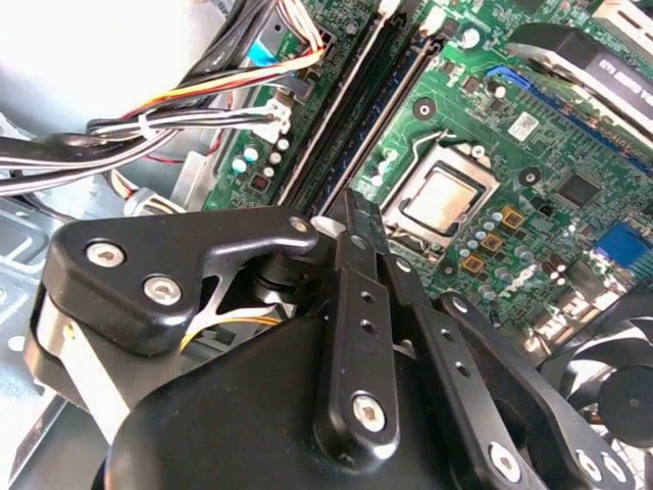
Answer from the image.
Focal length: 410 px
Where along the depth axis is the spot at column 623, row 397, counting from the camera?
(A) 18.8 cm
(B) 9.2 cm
(A)
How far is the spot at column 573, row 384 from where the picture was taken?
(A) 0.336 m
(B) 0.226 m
(B)
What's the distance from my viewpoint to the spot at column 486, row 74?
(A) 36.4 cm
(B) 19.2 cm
(B)
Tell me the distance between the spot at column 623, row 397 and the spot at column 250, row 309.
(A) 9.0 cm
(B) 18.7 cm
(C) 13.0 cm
(B)
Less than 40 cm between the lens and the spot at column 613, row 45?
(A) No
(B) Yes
(B)
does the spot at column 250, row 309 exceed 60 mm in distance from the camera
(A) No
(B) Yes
(B)
